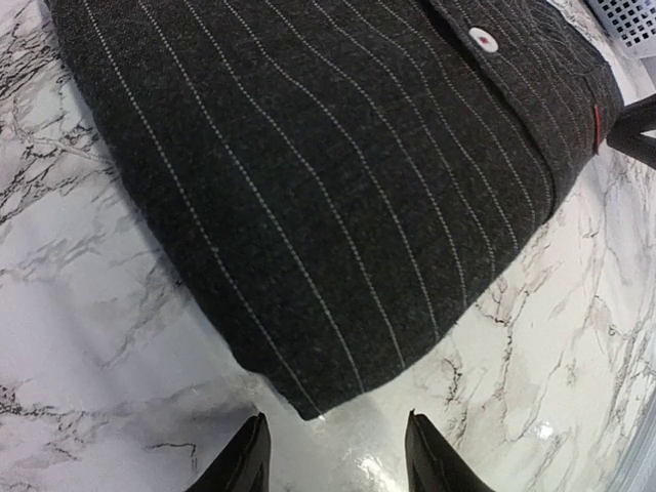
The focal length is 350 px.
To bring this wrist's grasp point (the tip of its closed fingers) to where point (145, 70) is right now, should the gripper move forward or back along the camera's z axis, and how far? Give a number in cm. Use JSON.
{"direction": "back", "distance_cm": 1.8}

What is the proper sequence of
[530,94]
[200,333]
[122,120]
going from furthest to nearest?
[530,94], [200,333], [122,120]

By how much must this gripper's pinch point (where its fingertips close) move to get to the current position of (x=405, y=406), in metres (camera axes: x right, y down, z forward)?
(0.025, 0.004, 0.025)

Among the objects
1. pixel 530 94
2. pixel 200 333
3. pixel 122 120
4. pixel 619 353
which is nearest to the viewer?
pixel 122 120

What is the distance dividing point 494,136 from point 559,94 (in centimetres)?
6.3

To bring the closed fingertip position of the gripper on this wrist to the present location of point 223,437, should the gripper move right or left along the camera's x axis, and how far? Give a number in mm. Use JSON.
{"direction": "left", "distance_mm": 36}

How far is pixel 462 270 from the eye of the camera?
0.318ft

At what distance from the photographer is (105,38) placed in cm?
7.3

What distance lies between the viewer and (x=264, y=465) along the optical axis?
8.6 cm

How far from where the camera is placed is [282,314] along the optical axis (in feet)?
0.261

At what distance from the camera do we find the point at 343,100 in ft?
0.309

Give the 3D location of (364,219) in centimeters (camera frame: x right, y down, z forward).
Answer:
(0.8, -0.8, 8.7)

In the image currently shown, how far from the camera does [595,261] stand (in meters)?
0.177

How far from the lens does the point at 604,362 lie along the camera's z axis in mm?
173

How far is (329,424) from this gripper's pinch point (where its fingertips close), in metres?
0.015

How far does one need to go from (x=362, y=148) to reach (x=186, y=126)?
0.047m

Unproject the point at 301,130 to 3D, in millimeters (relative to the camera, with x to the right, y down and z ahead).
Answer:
(-9, -32, 87)

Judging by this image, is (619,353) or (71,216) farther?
(619,353)

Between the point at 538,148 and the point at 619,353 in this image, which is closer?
the point at 538,148

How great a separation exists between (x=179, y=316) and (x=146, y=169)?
0.044m

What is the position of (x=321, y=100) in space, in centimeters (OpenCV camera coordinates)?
(-0.4, -4.3, 9.2)

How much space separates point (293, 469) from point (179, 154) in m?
0.103

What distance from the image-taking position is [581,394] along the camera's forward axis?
0.160 meters

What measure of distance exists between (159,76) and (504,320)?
0.520 ft

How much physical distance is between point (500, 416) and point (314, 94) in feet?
0.497

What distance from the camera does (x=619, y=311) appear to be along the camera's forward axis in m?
0.186

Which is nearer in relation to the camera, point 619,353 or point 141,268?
point 141,268
